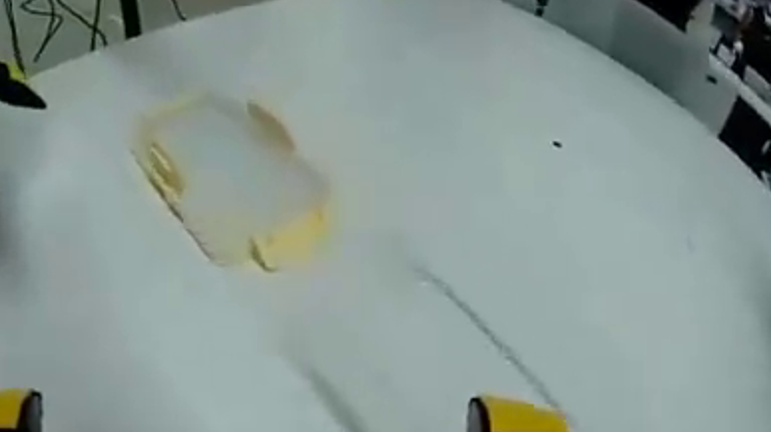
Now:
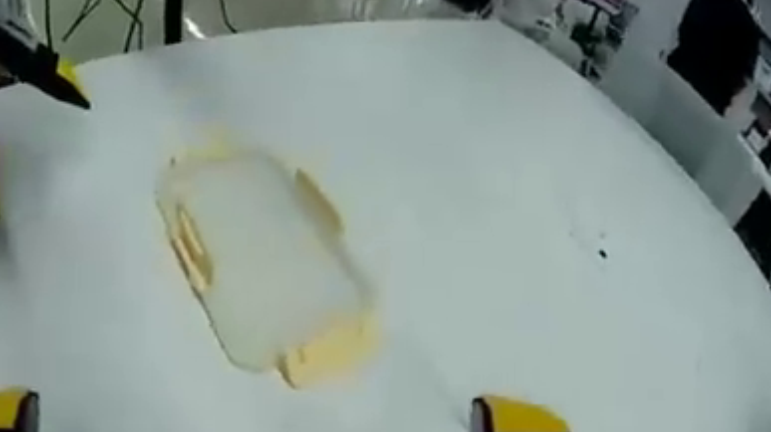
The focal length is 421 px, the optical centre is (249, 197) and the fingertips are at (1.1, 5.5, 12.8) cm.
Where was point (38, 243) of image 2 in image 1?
[35, 220]
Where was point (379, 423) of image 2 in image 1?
[350, 290]
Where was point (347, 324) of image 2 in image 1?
[307, 214]
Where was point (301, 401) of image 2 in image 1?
[276, 280]
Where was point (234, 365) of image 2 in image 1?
[211, 260]
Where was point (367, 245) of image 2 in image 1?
[320, 154]
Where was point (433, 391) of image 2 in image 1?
[396, 260]
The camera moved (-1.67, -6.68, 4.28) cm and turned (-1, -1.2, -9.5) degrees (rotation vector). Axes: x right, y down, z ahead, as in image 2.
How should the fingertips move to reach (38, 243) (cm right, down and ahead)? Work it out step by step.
In image 1: (35, 220)
Lens distortion: too large to triangulate
Depth by eye ≈ 27.6 cm
Right of the camera ≈ -15.2 cm
Down from the camera ≈ 3.4 cm
Offset = (right, down, depth) - fingertips = (-15.2, 3.4, 27.6) - (1.1, 5.5, 12.8) = (-16.3, -2.1, 14.8) cm
Between the fingers? no
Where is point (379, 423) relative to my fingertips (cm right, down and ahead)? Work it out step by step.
In image 1: (350, 290)
Lens distortion: too large to triangulate
Depth by eye ≈ 21.0 cm
Right of the camera ≈ 7.5 cm
Down from the camera ≈ 13.1 cm
Offset = (right, down, depth) - fingertips = (7.5, 13.1, 21.0) - (1.1, 5.5, 12.8) = (6.4, 7.6, 8.2) cm
Between the fingers? no
